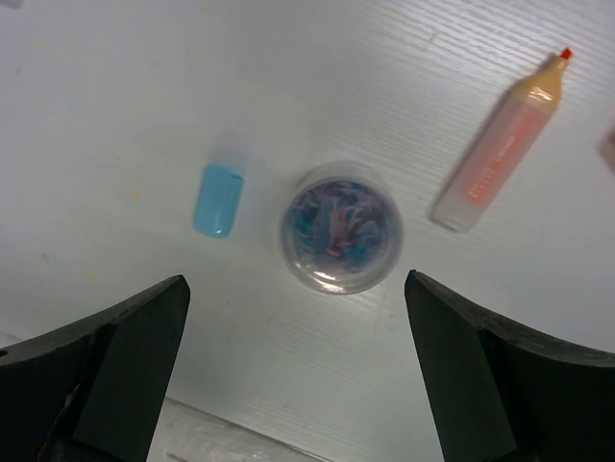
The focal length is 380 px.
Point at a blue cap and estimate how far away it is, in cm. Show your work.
Position in the image: (221, 187)
Edge pixels: (209, 236), (226, 167)
Size in pixels = √((226 - 209)² + (236 - 167)²) = 71 px
Actual size ≈ 4.2 cm
Distance = focal length · actual size / size in pixels = 380 · 4.2 / 71 = 22.5 cm
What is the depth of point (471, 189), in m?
0.205
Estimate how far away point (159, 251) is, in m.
0.246
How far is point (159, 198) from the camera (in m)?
0.236
